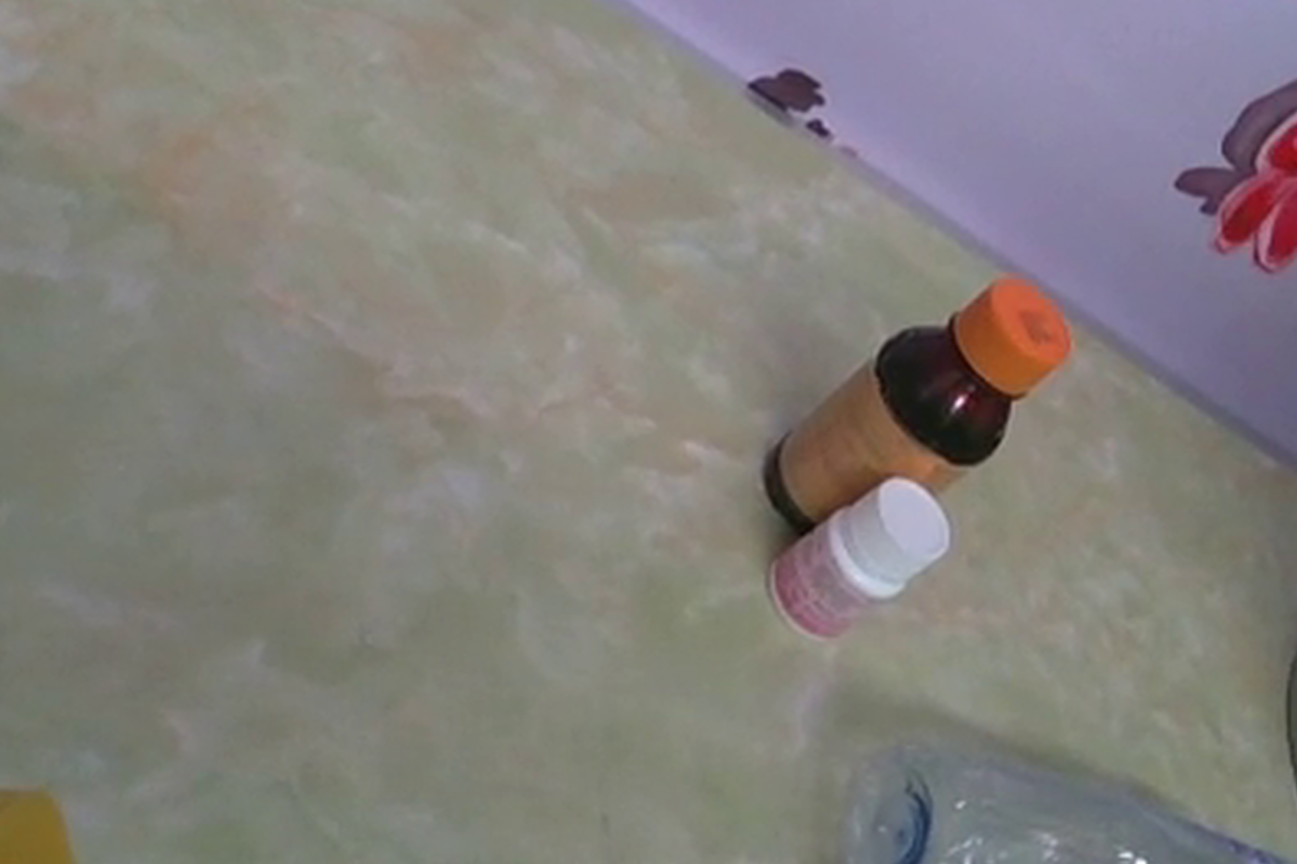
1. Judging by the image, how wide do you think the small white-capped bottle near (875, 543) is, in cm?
2.7 centimeters.
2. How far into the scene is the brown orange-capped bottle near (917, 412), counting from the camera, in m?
0.357 meters.
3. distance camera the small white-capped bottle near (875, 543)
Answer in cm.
35.0 centimeters.
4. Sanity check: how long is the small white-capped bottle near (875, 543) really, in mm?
55 millimeters.
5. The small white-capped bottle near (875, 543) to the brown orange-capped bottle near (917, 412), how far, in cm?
3.8 centimeters.
